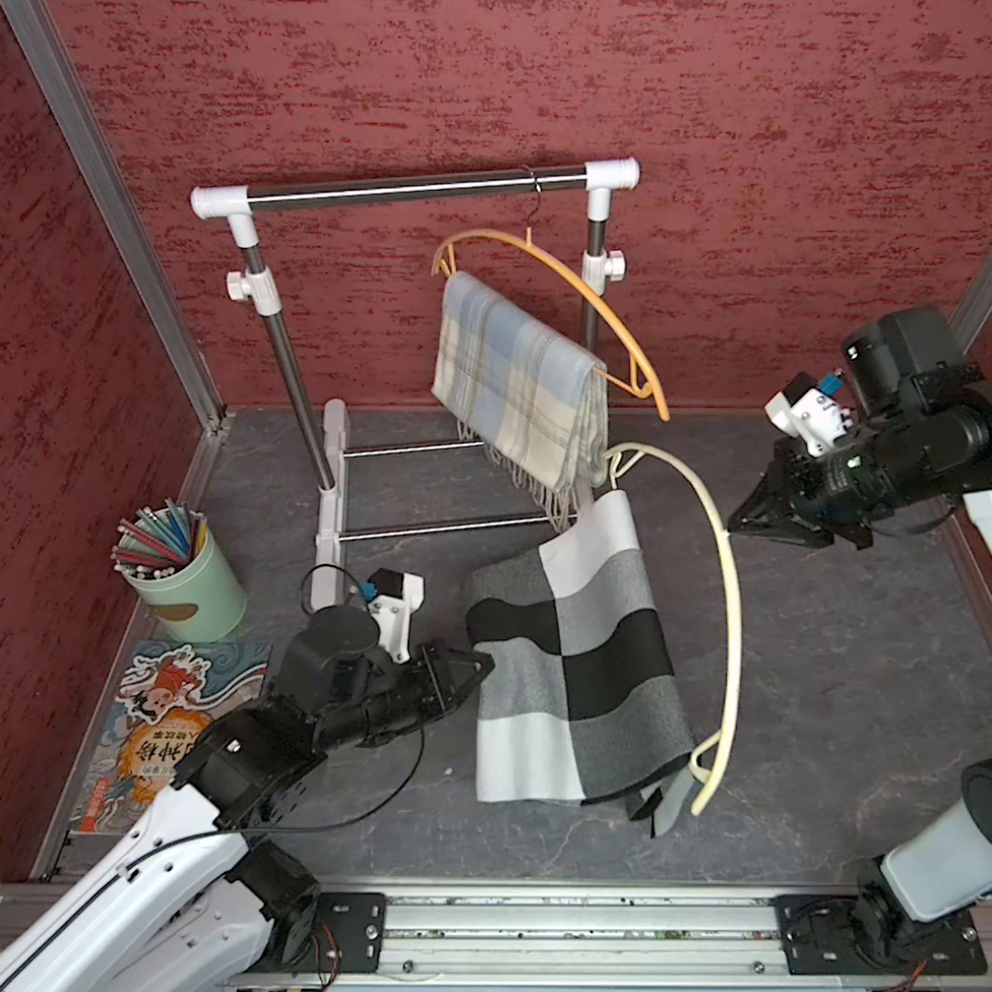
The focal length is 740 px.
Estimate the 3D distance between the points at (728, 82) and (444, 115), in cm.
33.6
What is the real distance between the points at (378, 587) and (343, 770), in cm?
30.6
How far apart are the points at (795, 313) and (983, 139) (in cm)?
31.0
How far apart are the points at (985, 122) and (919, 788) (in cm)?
80.5
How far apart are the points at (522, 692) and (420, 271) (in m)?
0.625
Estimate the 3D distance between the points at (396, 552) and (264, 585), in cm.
18.6
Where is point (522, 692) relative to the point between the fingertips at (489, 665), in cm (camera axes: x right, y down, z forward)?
3.4, 2.5, -0.7
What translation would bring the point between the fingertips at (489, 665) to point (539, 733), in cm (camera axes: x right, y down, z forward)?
4.9, 6.0, -2.4
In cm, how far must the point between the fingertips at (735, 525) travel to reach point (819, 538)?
8.4
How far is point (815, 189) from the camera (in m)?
0.963
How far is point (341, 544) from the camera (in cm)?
103.5
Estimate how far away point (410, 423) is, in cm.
122.6
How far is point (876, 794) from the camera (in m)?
0.848
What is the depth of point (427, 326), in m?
1.134
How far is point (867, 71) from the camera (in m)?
0.852
